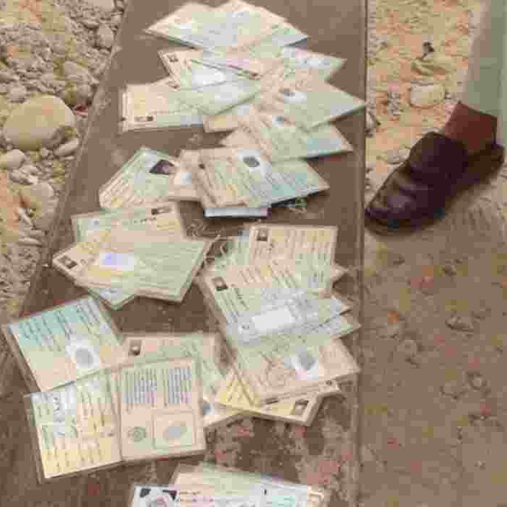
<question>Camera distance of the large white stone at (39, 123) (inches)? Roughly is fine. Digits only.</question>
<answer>78</answer>
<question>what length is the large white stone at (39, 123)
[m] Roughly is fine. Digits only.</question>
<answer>0.13</answer>
